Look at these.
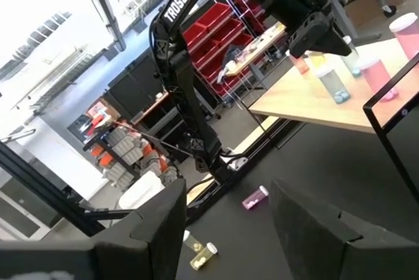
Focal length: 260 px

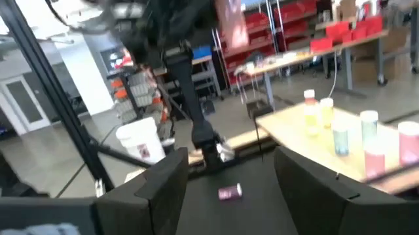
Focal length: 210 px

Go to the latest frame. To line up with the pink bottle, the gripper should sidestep right.
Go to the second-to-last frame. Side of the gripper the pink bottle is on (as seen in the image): right
